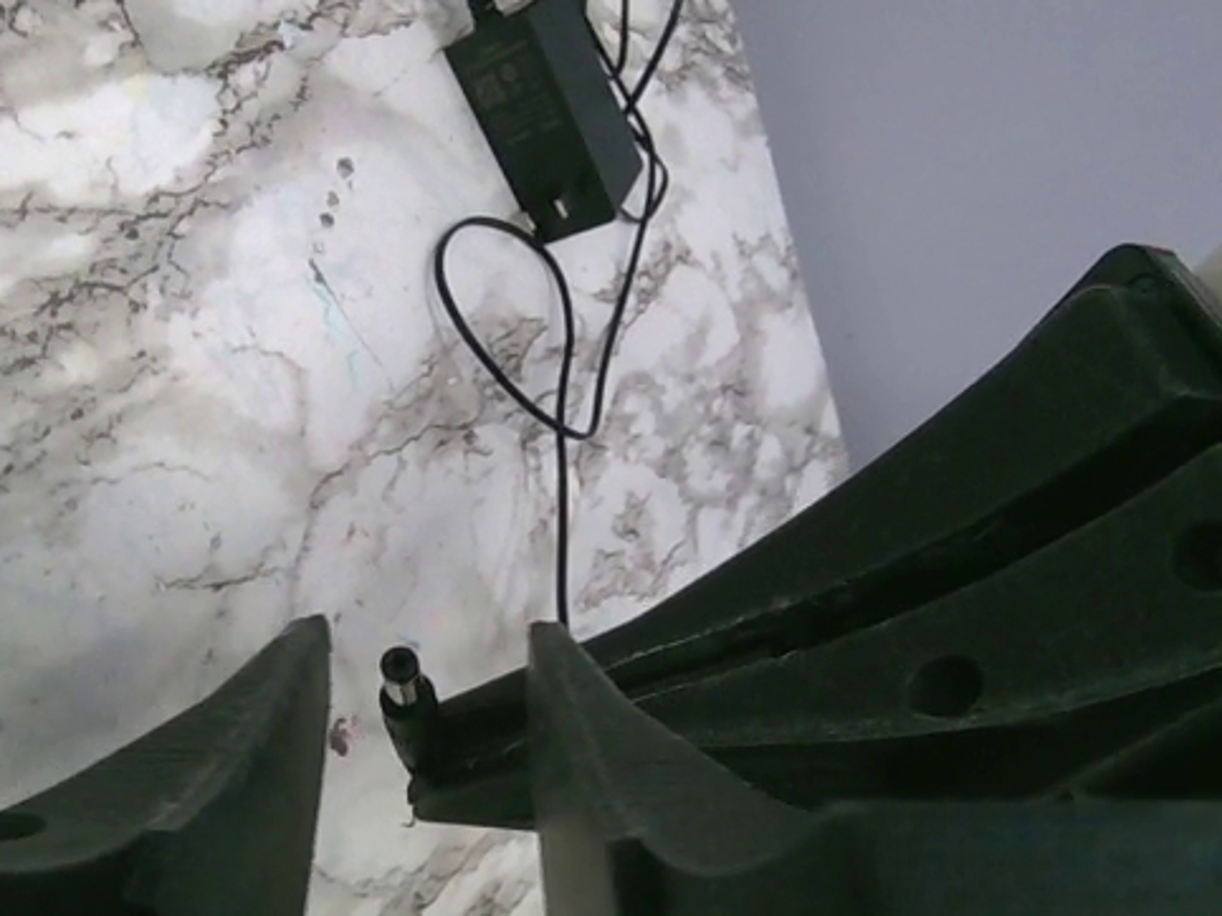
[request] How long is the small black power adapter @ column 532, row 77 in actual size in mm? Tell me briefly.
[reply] At its longest, the small black power adapter @ column 532, row 77 measures roughly 72 mm.
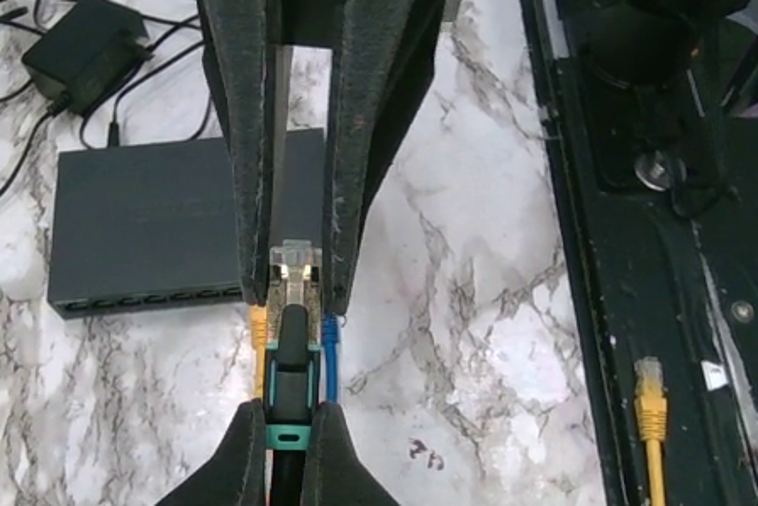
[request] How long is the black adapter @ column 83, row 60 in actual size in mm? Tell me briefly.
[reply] At its longest, the black adapter @ column 83, row 60 measures roughly 80 mm.
